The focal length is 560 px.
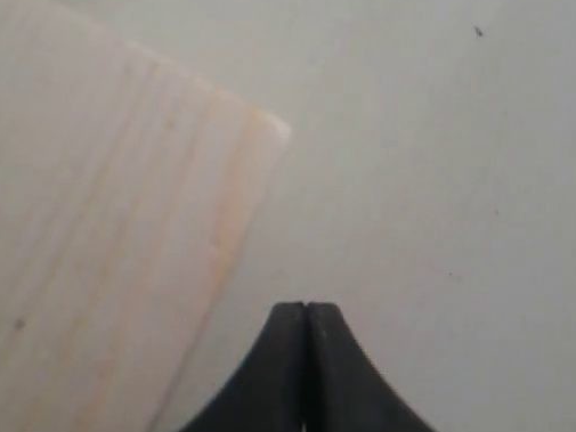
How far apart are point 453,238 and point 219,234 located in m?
0.066

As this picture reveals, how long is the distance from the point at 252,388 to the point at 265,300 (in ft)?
0.215

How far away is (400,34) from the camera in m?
0.160

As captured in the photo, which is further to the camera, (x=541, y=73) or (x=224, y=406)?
(x=541, y=73)

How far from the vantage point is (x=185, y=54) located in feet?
0.490

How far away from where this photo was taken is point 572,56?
0.169 metres

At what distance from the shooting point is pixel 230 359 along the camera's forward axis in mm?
146

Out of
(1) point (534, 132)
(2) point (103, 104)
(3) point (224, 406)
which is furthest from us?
(1) point (534, 132)

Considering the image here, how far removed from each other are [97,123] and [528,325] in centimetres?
13.0

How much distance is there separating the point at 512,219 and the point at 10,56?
141 millimetres

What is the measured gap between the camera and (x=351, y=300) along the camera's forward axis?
153mm

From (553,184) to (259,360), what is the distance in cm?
11.6

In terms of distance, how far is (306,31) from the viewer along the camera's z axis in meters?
0.155

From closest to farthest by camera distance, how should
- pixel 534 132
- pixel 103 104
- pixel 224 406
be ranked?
pixel 224 406
pixel 103 104
pixel 534 132

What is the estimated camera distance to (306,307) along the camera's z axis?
115mm

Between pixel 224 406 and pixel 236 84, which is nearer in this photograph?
pixel 224 406

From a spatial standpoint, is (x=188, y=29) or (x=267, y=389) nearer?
(x=267, y=389)

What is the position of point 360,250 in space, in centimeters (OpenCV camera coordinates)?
(2.0, 0.9, 15.4)

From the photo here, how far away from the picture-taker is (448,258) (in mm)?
158

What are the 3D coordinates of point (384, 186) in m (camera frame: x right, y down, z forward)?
(0.027, -0.008, 0.156)

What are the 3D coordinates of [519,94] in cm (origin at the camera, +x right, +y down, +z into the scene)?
(6.9, -3.6, 16.5)

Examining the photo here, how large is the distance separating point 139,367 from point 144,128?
0.195ft

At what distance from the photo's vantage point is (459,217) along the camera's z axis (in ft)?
0.523
